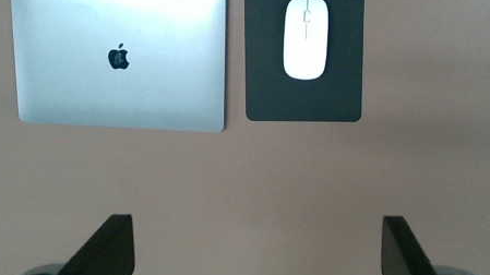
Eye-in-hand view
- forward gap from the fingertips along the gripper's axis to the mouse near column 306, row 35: 41 cm
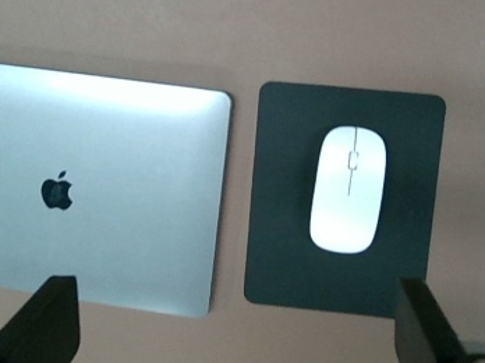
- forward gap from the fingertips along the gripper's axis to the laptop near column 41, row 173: 33 cm
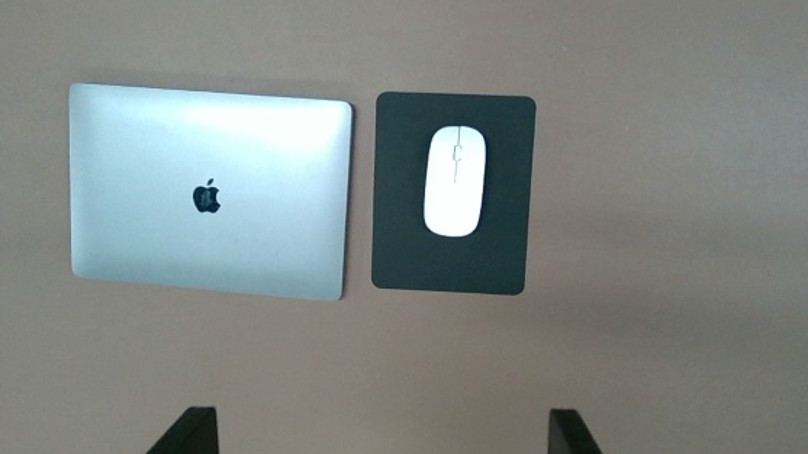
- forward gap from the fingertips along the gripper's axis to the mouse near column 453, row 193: 42 cm
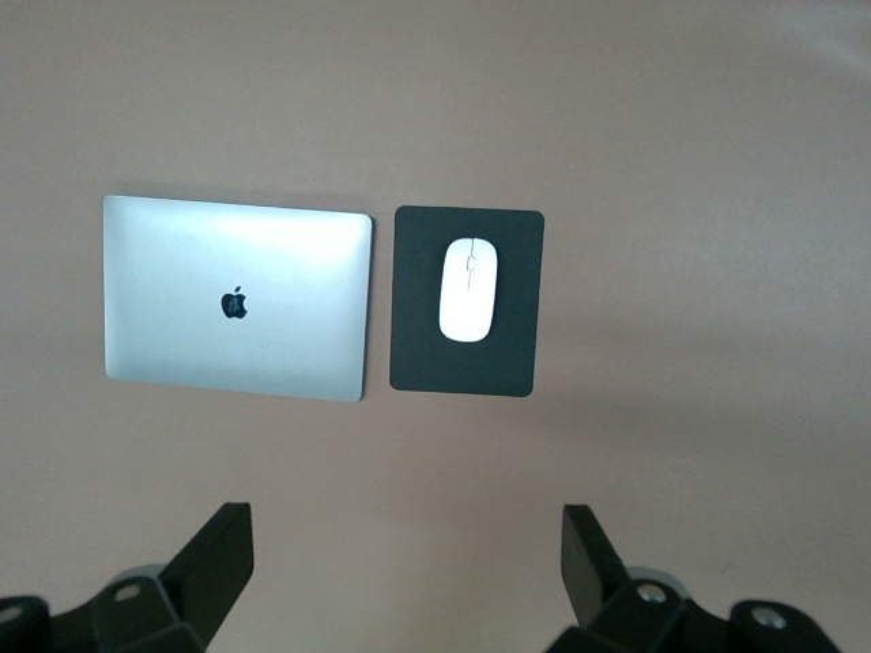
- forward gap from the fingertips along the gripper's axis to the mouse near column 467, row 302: 42 cm
